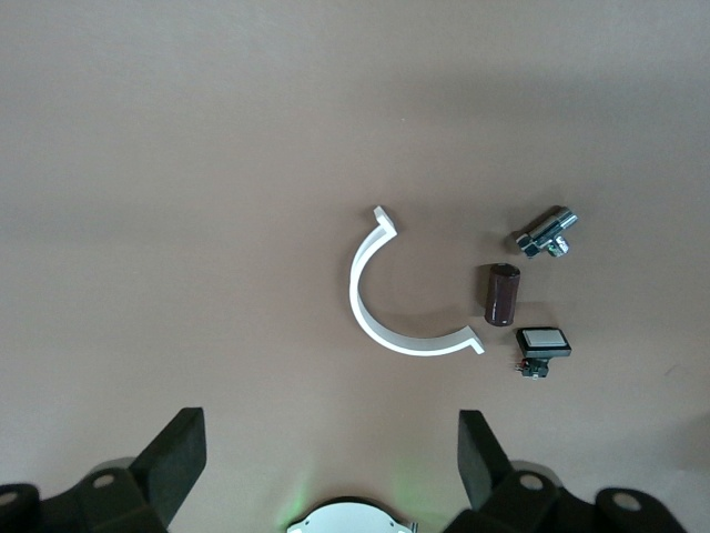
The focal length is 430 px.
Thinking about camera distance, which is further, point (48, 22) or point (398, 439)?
point (398, 439)

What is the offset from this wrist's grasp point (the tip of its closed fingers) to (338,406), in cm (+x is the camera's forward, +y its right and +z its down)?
(37.9, -1.4, 10.9)

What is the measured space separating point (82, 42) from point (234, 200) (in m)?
0.177

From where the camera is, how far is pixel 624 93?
0.376m

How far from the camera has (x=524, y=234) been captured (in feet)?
1.405

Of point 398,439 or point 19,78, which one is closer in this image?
point 19,78

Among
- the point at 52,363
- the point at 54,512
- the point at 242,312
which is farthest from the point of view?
the point at 52,363

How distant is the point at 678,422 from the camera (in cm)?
55.5

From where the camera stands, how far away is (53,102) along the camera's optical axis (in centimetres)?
38.0

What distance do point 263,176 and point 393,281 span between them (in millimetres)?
171

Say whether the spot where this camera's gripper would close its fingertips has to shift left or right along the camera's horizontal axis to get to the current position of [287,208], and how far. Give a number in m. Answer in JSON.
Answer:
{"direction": "left", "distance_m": 0.059}

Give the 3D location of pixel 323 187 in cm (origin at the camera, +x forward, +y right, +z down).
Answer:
(41.4, -3.4, -8.1)

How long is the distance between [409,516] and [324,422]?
0.755ft

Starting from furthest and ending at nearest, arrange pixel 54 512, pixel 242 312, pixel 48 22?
pixel 242 312 > pixel 48 22 > pixel 54 512

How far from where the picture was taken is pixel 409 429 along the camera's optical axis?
22.06 inches

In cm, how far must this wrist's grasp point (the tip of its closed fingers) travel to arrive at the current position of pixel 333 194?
28.8

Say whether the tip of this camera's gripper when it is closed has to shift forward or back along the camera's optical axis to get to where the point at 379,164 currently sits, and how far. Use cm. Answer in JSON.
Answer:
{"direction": "forward", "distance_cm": 24.0}

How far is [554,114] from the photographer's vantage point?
38.3cm

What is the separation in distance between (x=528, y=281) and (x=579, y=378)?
0.160 metres

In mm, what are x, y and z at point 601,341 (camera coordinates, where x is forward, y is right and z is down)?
(496, 283, 81)

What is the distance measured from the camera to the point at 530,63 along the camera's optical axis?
365mm

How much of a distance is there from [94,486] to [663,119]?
480 mm

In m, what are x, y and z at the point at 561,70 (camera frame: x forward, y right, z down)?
(0.367, 0.175, -0.173)

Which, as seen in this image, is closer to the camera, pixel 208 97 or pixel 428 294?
pixel 208 97

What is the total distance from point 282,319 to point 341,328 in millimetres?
67

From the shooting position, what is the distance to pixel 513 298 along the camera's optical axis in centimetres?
44.4

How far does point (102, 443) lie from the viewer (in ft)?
1.883
